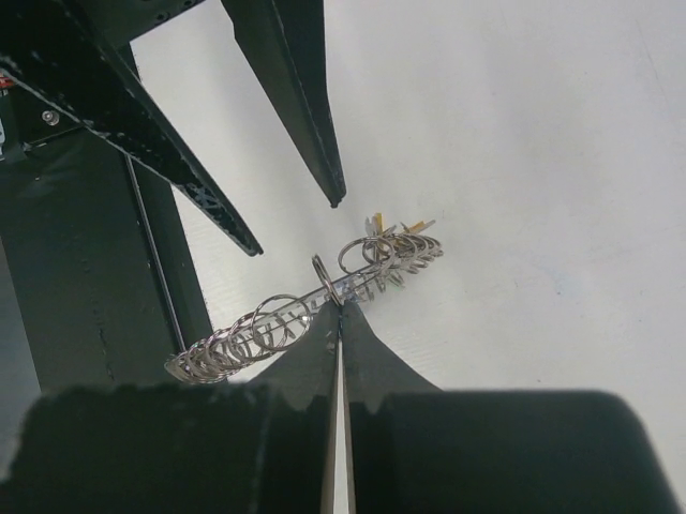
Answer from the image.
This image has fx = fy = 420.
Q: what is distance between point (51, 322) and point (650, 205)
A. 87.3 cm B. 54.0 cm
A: B. 54.0 cm
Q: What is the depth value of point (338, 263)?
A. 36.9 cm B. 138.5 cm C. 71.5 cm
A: A. 36.9 cm
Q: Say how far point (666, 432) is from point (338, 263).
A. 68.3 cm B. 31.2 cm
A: B. 31.2 cm
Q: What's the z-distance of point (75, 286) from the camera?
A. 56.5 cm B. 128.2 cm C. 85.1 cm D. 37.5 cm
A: D. 37.5 cm
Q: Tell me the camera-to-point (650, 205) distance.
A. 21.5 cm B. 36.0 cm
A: B. 36.0 cm
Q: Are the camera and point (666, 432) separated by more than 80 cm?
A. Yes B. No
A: B. No
